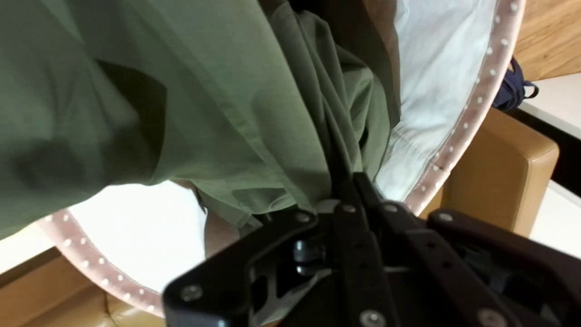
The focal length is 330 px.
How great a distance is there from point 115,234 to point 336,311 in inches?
9.34

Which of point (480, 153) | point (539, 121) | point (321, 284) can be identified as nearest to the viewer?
point (321, 284)

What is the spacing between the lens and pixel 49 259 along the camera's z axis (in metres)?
1.098

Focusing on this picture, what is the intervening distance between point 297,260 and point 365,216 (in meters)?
0.031

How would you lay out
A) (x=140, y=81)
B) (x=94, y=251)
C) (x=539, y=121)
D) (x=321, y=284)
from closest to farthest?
(x=321, y=284), (x=140, y=81), (x=94, y=251), (x=539, y=121)

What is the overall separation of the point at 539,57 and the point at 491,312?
223.0 centimetres

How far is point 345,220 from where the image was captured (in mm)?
120

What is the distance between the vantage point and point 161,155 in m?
0.158

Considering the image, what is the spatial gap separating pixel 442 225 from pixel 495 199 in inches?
45.02

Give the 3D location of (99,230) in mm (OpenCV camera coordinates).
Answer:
(-146, 50, 252)

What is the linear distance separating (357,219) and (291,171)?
3.8 centimetres

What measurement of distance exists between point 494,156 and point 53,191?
1.112 m

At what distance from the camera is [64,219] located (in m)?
0.225

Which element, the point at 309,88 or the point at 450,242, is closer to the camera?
the point at 450,242

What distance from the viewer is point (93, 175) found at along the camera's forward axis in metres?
0.143

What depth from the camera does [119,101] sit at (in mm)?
145

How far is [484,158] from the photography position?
1044 mm

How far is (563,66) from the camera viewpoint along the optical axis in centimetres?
191.1

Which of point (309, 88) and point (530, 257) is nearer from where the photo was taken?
point (530, 257)

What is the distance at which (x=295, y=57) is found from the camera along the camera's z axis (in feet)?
0.496

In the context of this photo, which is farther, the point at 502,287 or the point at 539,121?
the point at 539,121

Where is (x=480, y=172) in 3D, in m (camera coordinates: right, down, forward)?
(0.616, 0.028, 1.089)

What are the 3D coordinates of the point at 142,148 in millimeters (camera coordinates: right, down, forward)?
(-70, -7, 155)
